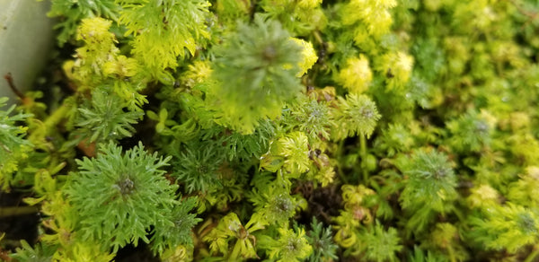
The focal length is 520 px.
If I drew a straight line from the plant stem at 363,157 to the rosette of leaves at 126,198, how long would it be?
Answer: approximately 10.8 centimetres
Camera-to-plant stem at 363,157 range?
Answer: approximately 22.5 centimetres
Before I pick it up, is the rosette of leaves at 126,198 wider than 3 centimetres?
Answer: yes
